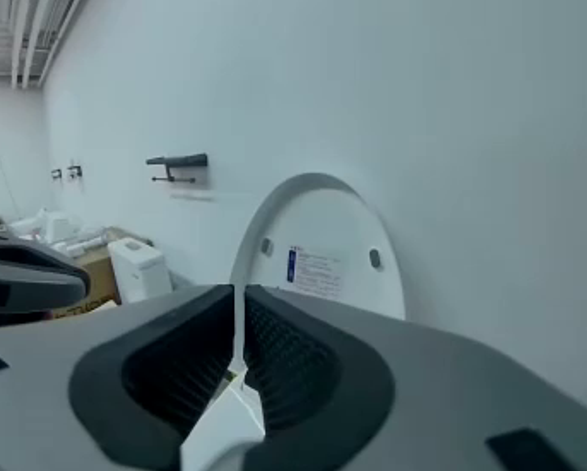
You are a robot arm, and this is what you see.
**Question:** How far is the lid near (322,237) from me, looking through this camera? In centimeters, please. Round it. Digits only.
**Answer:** 62

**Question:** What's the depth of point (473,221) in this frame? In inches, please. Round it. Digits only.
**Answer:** 20

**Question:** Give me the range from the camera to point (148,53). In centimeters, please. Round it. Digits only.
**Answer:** 85

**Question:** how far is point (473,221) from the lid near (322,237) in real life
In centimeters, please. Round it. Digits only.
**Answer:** 33

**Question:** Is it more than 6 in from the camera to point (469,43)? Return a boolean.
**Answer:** True

